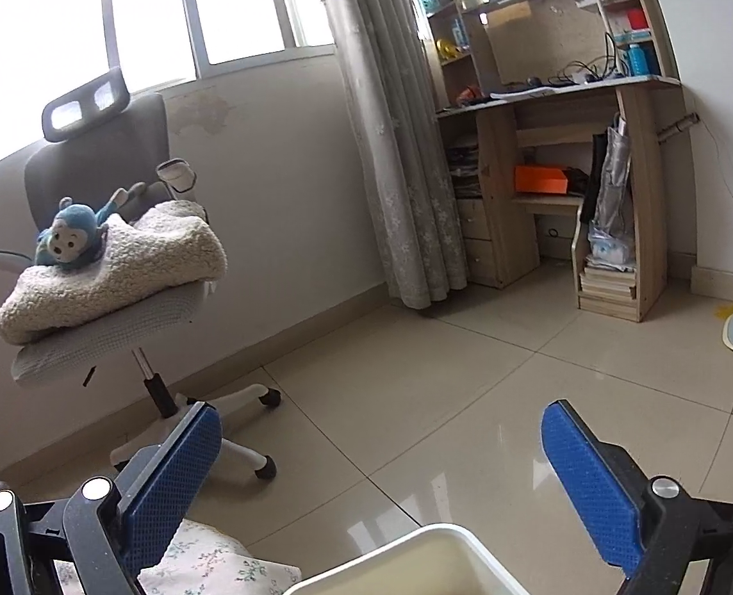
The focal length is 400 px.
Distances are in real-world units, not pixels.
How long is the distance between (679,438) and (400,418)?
679 millimetres

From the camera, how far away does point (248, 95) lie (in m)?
1.269

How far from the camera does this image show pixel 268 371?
54.87 inches

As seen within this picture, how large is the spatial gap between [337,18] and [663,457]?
5.168 feet

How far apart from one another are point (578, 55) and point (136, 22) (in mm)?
1650

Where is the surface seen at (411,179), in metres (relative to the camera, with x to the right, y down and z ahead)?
(0.154, -0.411, 1.324)

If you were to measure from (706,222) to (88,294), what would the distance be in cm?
162.7

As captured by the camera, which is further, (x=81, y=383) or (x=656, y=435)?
(x=81, y=383)

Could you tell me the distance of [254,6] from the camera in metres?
1.201

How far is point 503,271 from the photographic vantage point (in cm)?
150.7

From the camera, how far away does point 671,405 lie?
0.674 m

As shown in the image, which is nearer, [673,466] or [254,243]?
[673,466]

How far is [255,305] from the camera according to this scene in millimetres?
1433

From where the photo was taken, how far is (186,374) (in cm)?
133.1

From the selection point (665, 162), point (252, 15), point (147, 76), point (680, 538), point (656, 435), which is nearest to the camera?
point (680, 538)

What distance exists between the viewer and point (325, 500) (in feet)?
2.534

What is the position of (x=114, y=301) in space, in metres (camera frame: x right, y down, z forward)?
(-0.456, 0.007, 0.610)
